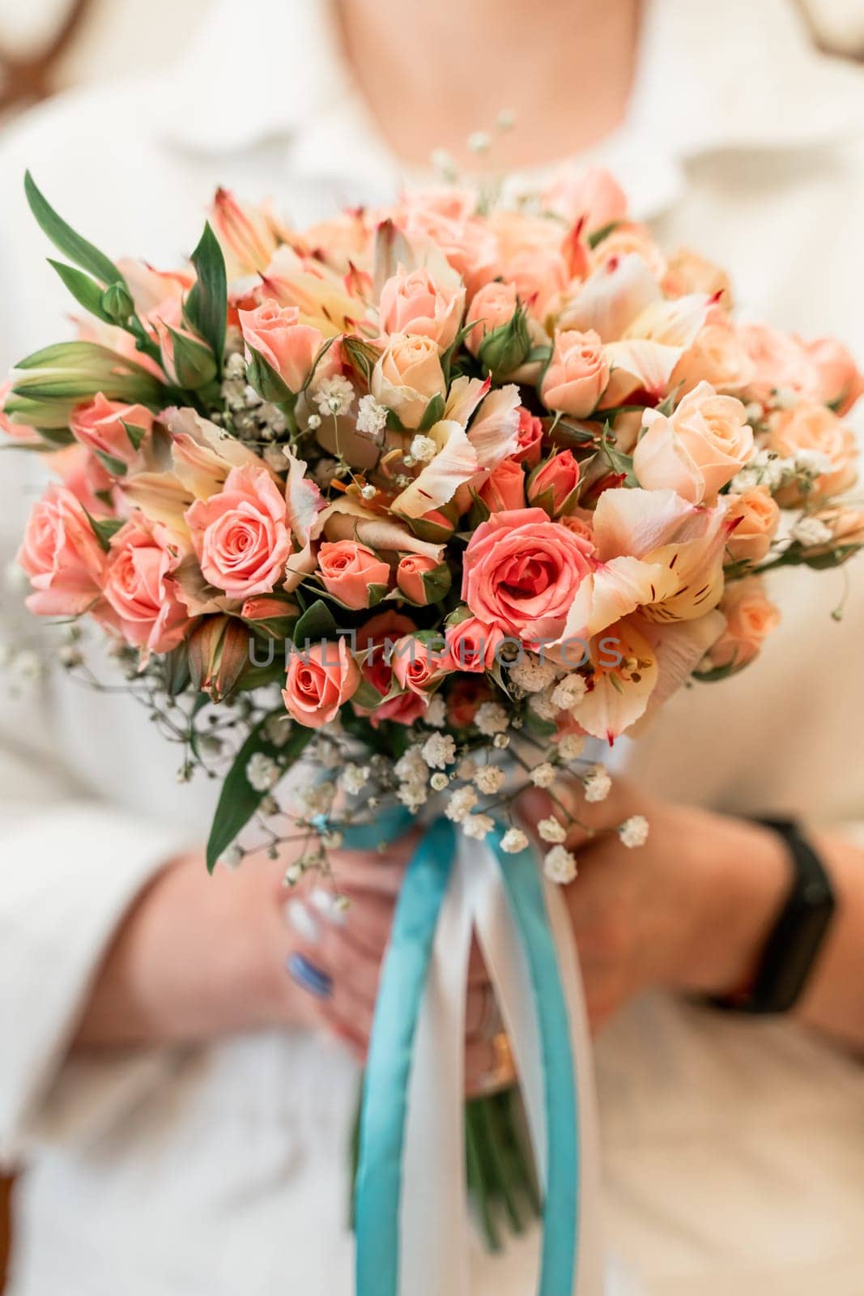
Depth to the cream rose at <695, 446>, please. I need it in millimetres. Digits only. 342
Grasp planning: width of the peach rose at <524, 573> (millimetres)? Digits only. 33
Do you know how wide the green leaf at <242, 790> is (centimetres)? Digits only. 1.3
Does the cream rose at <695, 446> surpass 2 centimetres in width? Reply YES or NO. YES.
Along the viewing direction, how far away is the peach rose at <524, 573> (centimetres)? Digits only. 34.0
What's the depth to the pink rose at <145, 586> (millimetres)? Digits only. 358
